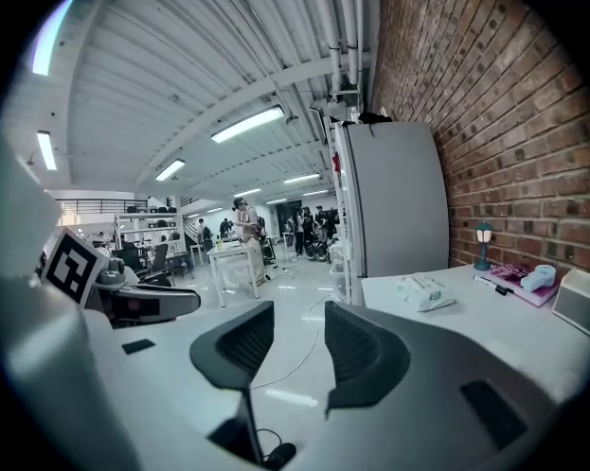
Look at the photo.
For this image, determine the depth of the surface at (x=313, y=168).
419 centimeters
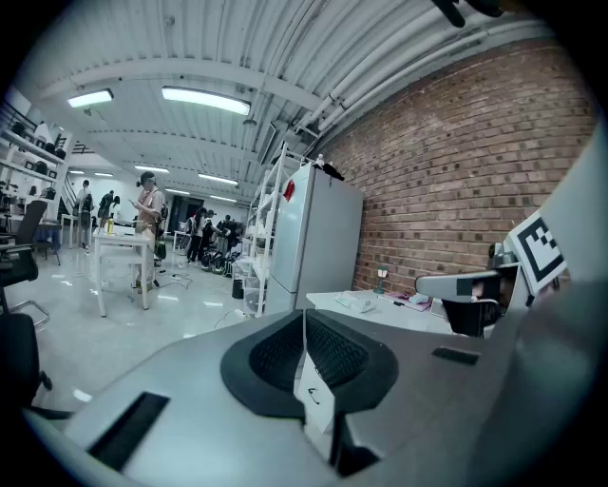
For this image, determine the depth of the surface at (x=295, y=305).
88 centimeters
